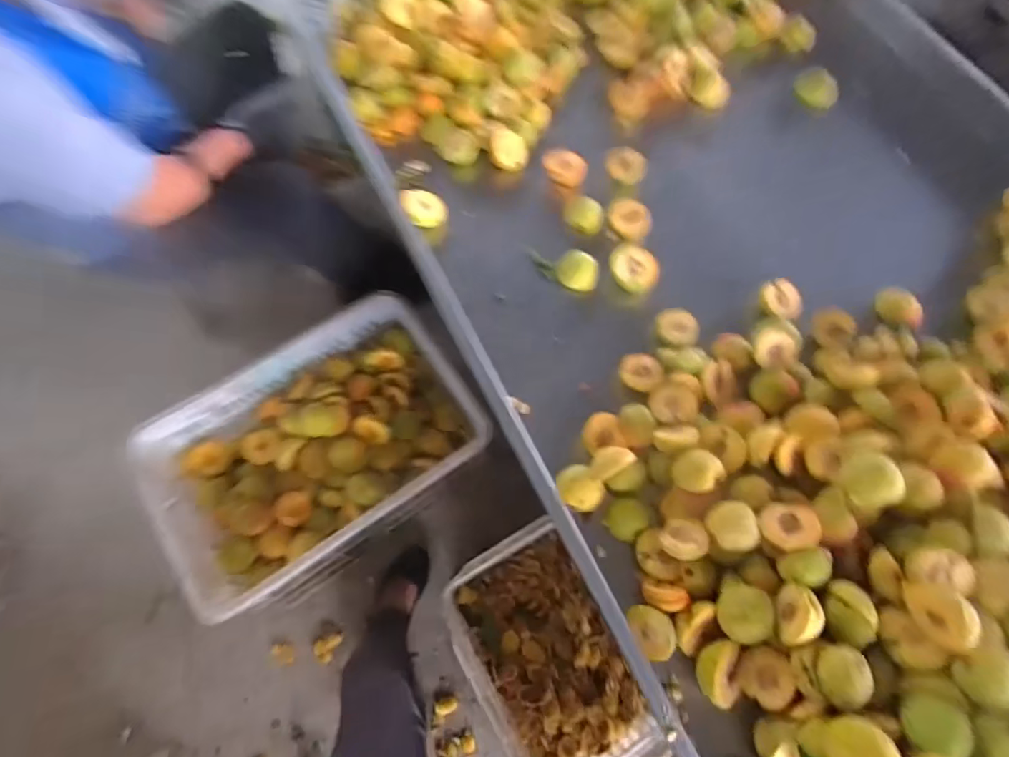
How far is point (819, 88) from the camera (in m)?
1.030
